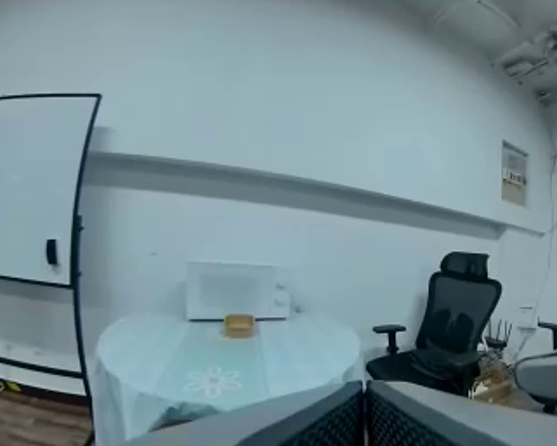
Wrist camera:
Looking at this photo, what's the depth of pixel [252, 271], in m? 1.165 metres
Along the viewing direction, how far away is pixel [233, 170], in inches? 60.3 inches
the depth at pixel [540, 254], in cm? 178.4 centimetres
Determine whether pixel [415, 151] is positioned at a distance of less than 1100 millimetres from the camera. nope
